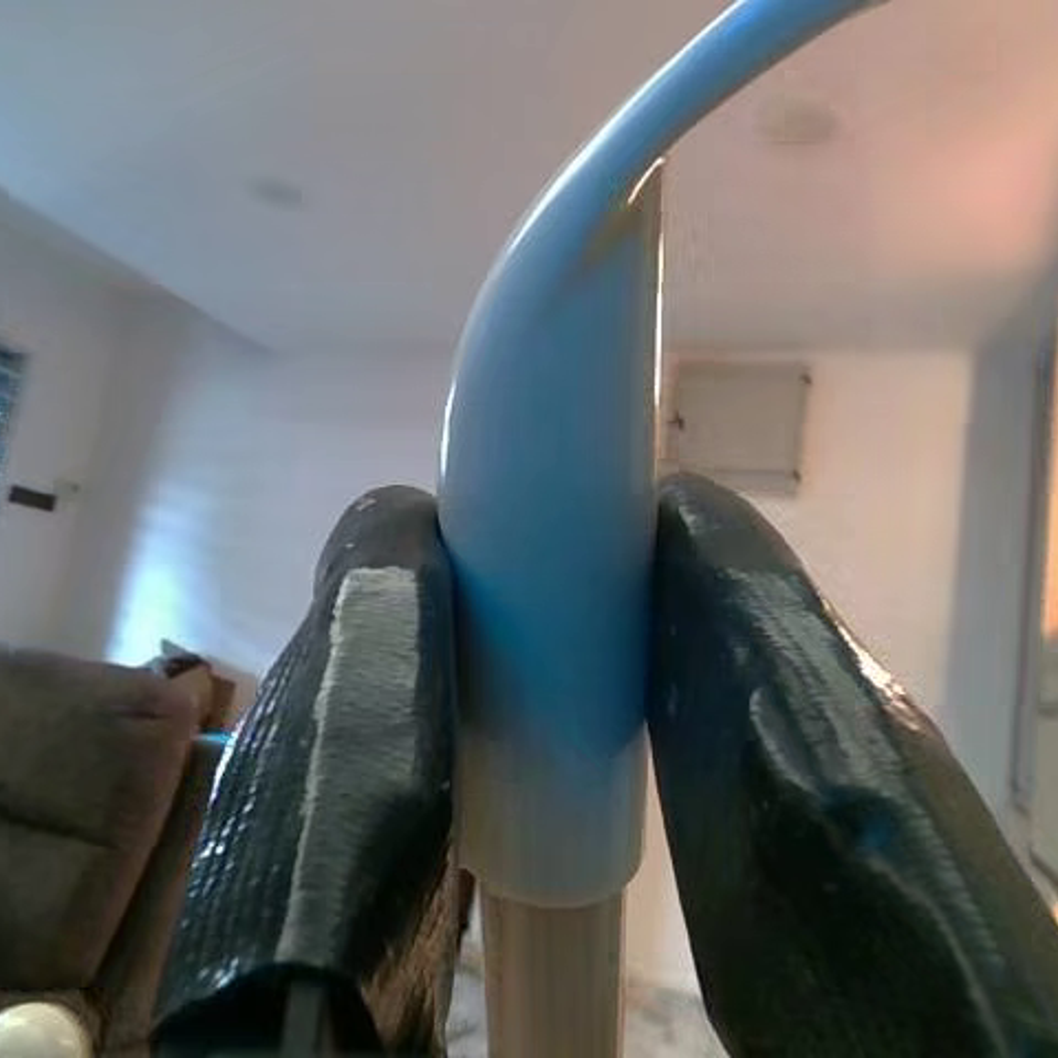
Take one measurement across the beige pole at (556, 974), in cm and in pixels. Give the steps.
Actual size ≈ 1.6 cm
Edges: (486, 974), (622, 974)
Size in pixels = 622 − 486 = 136 px
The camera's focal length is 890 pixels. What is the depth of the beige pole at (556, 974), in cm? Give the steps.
Depth = focal length × actual size / size in pixels = 890 × 1.6 / 136 = 10.5 cm
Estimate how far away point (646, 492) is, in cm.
8.1
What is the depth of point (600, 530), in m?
0.080
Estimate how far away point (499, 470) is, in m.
0.080
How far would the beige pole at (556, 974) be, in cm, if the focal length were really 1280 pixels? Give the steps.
Depth = focal length × actual size / size in pixels = 1280 × 1.6 / 136 = 15.1 cm
